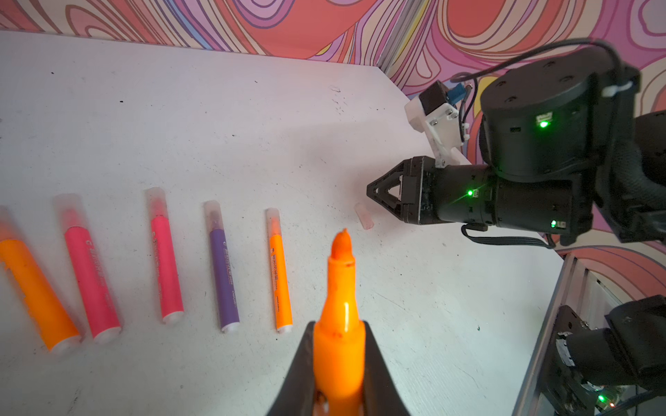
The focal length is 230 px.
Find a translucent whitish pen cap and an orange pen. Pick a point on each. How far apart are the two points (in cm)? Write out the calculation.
Translucent whitish pen cap: pixel (68, 202), depth ≈ 21.9 cm
Orange pen: pixel (338, 337), depth ≈ 6.6 cm
Gap in the image plane ≈ 25.5 cm
Depth gap = 21.9 − 6.6 = 15.3 cm
Straight-line distance = √(gap in the image plane² + depth gap²) = √(25.5² + 15.3²) = 29.7 cm
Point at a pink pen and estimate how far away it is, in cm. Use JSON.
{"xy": [98, 302], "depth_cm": 18.3}
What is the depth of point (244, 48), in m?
0.525
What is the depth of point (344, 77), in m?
0.626
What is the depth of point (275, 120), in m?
0.413
